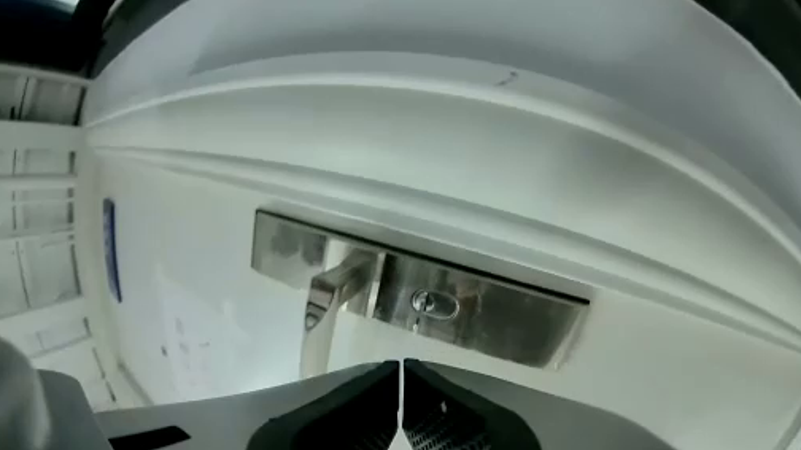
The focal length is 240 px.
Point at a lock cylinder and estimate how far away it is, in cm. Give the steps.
Location: (429, 304)
Opposite edges: (412, 304), (458, 304)
Span in pixels = 458 - 412 = 46 px
Physical span ≈ 3.6 cm
Distance from the camera = focal length × physical span / span in pixels = 240 × 3.6 / 46 = 18.8 cm
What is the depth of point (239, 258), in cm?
25.2
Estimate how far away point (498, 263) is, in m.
0.17
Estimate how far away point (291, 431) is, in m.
0.05
